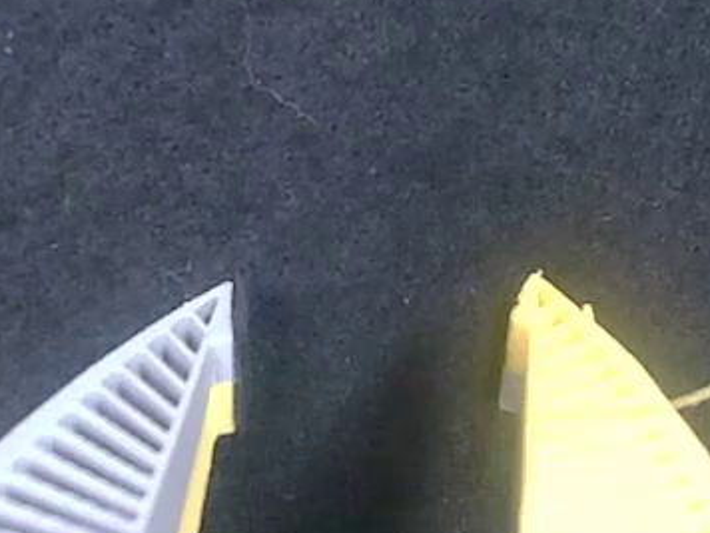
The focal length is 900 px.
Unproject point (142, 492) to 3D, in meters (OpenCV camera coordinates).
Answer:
(-0.021, 0.022, 0.092)

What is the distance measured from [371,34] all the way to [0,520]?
9.3 centimetres

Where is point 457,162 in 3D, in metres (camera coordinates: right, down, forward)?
(0.018, -0.018, 0.153)

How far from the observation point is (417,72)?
14.9cm

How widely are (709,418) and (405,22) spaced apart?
0.312 feet

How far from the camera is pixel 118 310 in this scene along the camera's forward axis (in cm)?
13.9

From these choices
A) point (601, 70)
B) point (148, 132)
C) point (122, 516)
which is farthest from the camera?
point (601, 70)

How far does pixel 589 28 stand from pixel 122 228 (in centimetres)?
8.8

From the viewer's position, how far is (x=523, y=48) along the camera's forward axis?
15.4cm

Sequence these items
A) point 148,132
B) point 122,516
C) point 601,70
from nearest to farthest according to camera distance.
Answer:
point 122,516 → point 148,132 → point 601,70

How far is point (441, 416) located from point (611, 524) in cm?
7.0

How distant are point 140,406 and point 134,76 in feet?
0.181

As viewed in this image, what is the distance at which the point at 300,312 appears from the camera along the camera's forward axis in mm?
148

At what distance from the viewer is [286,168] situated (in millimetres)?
144

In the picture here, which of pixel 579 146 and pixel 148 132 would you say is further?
pixel 579 146

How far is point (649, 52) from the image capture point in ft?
0.531

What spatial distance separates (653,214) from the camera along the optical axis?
6.54 inches

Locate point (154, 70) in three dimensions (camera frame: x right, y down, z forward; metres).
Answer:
(-0.031, -0.030, 0.136)

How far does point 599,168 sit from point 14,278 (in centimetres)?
10.0

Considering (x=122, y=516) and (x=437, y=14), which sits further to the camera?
(x=437, y=14)

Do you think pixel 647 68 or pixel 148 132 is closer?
pixel 148 132

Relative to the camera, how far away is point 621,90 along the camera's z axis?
16.1cm

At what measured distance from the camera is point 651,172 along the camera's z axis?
16.5cm
